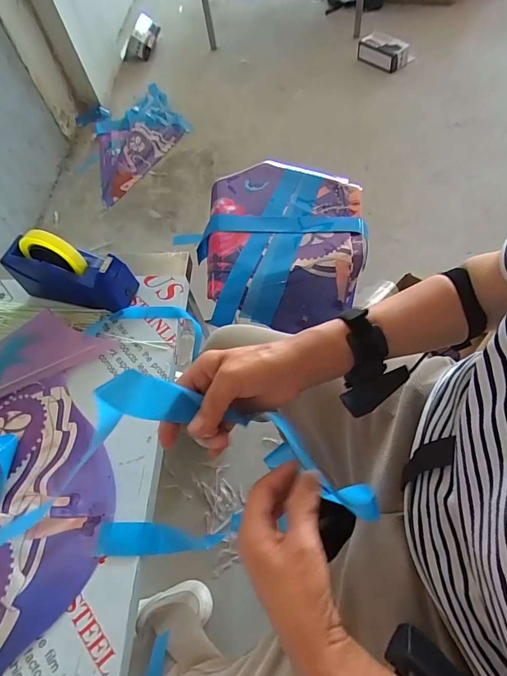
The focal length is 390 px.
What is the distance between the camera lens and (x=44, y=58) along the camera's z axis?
155.6cm

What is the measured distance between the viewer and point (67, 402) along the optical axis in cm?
63.1

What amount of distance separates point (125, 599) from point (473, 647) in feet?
1.269

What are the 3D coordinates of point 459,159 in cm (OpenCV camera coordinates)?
(77.3, -67.2, 147.2)

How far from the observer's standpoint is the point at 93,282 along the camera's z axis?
2.128 feet

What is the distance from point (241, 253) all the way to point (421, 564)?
0.582 meters

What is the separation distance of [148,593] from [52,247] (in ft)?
2.434

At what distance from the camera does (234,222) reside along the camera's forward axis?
0.806 metres

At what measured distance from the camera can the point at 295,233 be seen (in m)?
0.785

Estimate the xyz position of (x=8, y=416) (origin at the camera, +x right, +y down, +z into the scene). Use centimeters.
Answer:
(-38.6, 12.5, 62.9)

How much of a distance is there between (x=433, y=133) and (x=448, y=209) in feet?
1.394

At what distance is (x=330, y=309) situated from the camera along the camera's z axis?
30.34 inches

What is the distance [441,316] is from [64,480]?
1.770 feet

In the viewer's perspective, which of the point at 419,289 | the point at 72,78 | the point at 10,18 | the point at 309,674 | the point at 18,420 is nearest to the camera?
the point at 309,674

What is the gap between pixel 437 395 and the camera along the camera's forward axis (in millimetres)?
425

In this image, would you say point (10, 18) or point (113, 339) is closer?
point (113, 339)

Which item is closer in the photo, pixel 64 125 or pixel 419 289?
pixel 419 289

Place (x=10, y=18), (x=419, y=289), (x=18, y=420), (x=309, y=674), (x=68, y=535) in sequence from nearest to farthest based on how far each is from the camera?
(x=309, y=674), (x=419, y=289), (x=68, y=535), (x=18, y=420), (x=10, y=18)

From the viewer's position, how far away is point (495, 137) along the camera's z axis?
146.0 centimetres

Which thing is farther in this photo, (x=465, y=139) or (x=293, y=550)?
(x=465, y=139)

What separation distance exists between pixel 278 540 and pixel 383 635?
0.196 meters

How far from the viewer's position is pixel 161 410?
13.90 inches

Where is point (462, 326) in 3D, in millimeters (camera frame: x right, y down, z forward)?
(210, -12, 392)
